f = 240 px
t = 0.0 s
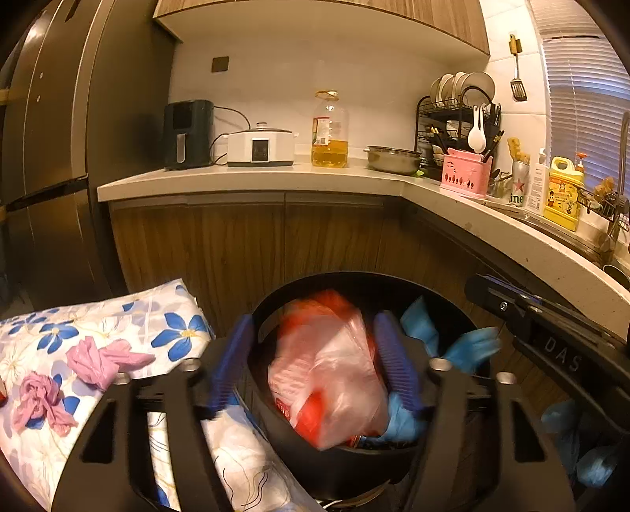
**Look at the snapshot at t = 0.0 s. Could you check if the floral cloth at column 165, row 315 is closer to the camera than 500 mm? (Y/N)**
Y

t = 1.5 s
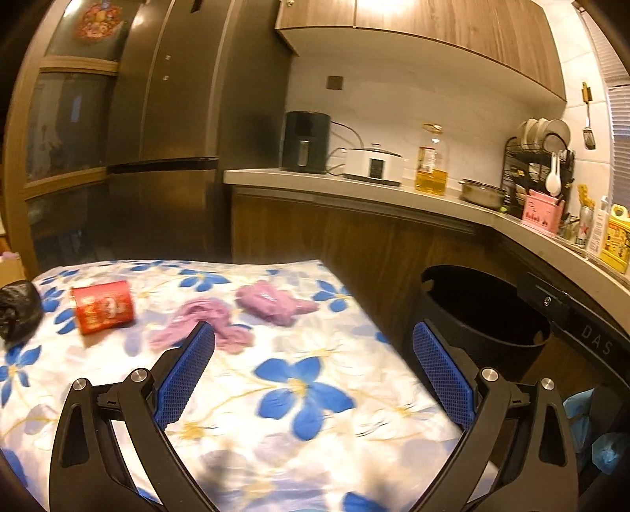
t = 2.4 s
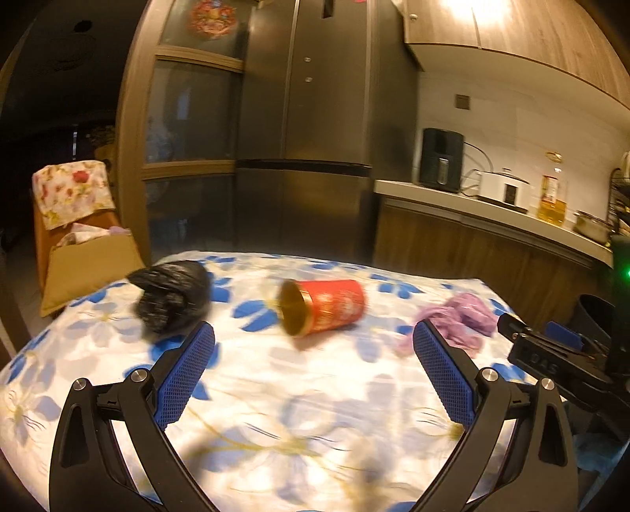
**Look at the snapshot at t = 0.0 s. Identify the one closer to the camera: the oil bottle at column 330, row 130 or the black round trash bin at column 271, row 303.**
The black round trash bin

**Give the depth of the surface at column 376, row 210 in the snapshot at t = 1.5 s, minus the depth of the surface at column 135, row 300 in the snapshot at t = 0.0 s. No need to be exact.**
433 mm

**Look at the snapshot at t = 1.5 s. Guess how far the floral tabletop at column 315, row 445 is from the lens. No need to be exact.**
Approximately 154 mm

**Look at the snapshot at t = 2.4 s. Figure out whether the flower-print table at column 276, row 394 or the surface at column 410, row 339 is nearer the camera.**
The flower-print table at column 276, row 394

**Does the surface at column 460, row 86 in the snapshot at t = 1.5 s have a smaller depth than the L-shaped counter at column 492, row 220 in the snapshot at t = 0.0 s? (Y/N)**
N

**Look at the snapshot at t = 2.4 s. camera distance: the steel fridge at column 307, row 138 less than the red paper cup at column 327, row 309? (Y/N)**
N

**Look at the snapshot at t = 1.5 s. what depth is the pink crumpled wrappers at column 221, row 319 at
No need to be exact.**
Approximately 254 mm

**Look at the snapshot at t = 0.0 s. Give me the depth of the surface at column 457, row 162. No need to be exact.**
Approximately 603 mm

